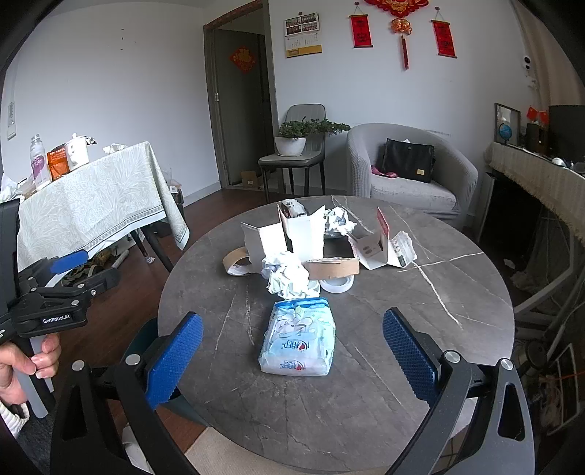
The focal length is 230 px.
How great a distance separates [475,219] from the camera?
1170 millimetres

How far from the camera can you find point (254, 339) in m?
0.19

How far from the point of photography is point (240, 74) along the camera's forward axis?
2.03 metres

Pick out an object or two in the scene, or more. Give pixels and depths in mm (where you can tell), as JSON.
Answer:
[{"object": "red-edged package", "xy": [380, 241]}, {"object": "round grey table", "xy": [366, 395], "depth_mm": 137}, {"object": "tissue pack", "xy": [299, 338], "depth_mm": 167}]

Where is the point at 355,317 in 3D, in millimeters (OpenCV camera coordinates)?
(62, 70, 208)

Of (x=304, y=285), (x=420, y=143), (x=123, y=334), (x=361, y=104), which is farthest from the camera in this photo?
(x=361, y=104)

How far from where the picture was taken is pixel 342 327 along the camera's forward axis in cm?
19.8

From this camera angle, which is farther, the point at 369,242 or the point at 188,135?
the point at 188,135

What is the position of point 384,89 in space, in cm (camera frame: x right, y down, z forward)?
(65.7, -111.6, 120.5)

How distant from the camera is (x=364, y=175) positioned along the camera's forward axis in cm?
95.8

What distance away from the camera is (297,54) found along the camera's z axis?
1323mm

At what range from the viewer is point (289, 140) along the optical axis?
142.6cm

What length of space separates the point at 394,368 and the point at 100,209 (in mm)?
807

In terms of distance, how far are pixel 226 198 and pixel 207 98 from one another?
3.879ft

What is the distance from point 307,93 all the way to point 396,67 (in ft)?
2.46

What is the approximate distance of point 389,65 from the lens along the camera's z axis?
3.542 feet

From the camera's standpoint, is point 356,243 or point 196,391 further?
point 356,243

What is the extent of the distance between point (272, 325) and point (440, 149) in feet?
4.55
